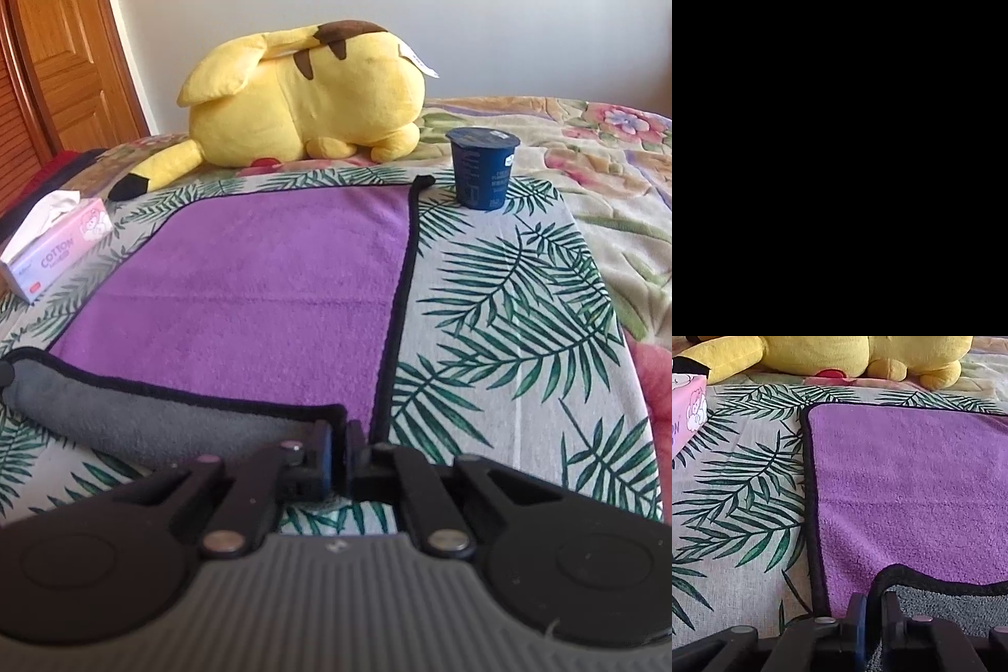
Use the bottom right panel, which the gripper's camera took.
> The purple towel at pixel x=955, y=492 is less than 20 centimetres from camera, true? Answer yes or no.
No.
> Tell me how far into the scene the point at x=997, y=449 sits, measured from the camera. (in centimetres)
36.0
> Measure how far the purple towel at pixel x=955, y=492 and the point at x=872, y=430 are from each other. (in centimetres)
11.3
